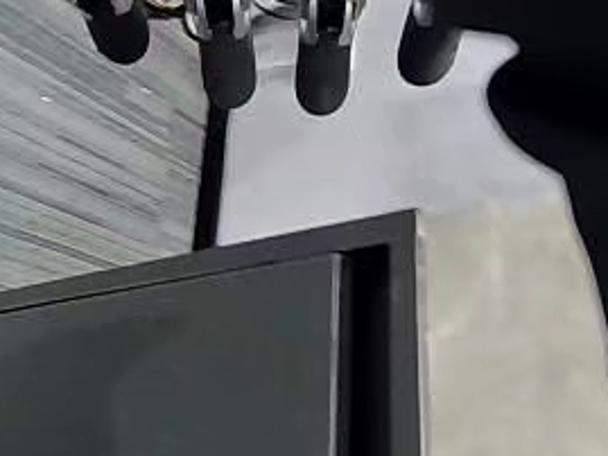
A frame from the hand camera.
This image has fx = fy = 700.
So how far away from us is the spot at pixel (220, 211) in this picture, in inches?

40.1

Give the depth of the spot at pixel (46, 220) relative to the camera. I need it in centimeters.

87.1

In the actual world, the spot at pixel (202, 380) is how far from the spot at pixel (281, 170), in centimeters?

61.1

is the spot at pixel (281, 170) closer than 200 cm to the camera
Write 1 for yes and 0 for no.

1

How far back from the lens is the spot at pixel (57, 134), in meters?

0.890

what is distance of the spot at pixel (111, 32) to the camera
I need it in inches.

6.2

